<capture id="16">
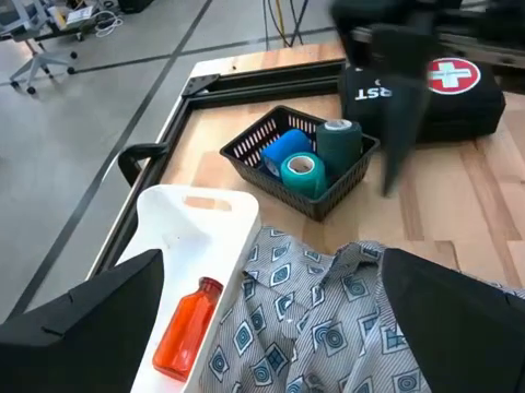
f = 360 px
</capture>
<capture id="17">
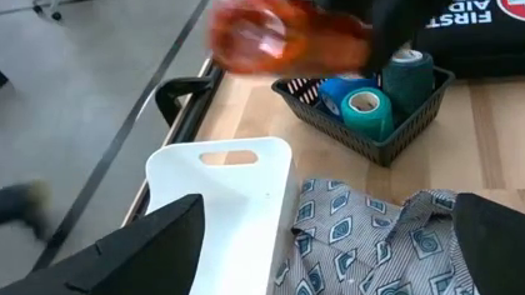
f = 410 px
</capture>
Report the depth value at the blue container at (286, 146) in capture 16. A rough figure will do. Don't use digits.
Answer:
seventeen inches
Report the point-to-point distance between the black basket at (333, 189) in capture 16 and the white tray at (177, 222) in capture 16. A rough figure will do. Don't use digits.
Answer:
seven inches
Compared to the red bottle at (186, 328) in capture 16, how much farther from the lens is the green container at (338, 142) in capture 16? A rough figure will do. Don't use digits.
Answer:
three inches
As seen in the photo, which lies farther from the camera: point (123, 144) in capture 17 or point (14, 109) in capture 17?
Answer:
point (14, 109) in capture 17
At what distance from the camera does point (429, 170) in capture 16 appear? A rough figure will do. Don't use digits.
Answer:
sixteen inches
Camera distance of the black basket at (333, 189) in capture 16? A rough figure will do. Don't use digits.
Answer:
fourteen inches
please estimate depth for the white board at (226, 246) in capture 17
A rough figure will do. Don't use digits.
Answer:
fifteen inches
